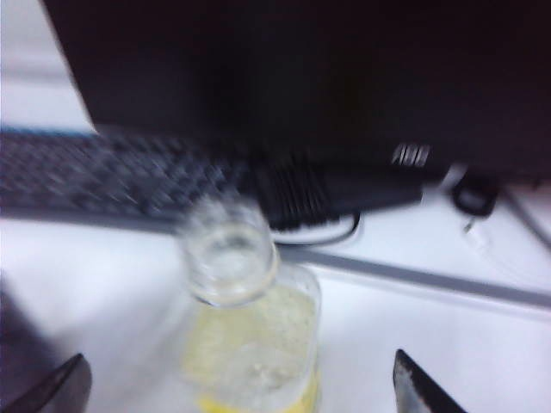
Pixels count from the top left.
Can you tell me whether pixel [414, 27] or pixel [374, 311] is closer to the camera? pixel [414, 27]
I want to know how far pixel [436, 27] is from the camera. No need to be exact. about 217 millimetres
Give me the direct distance from pixel [414, 27] to pixel [393, 58]. No need to be exact. about 20 millimetres
What's the depth of pixel [338, 160] in this frame? No need to be exact. about 362 millimetres
please estimate depth for pixel [393, 58]
No need to be exact. about 235 millimetres
Camera distance of pixel [7, 102]? No need to be exact. about 461 millimetres
